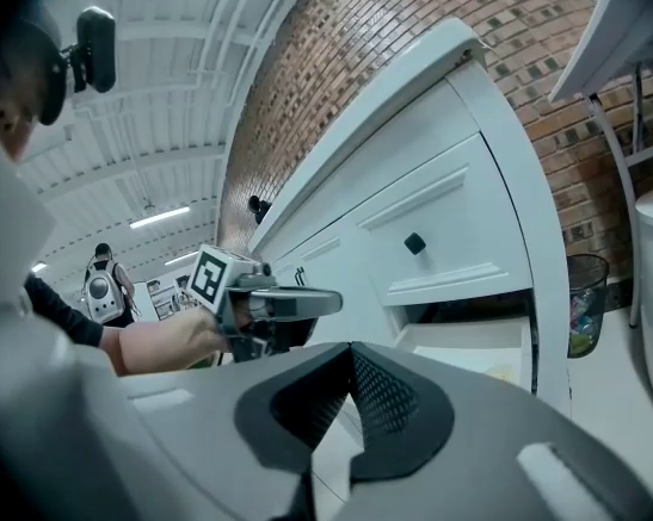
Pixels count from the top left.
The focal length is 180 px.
Query: Pixel (256, 250) and pixel (439, 287): which is further from the camera? Answer in a sentence.
Result: When pixel (256, 250) and pixel (439, 287) are compared by camera distance, the farther is pixel (256, 250).
Query: Pixel (506, 290) and pixel (480, 291): which is further from the camera? Answer in a sentence.
Result: When pixel (506, 290) and pixel (480, 291) are compared by camera distance, the farther is pixel (480, 291).
Query: Pixel (211, 296) and pixel (264, 152): which is further from the camera? Answer in a sentence.
Result: When pixel (211, 296) and pixel (264, 152) are compared by camera distance, the farther is pixel (264, 152).
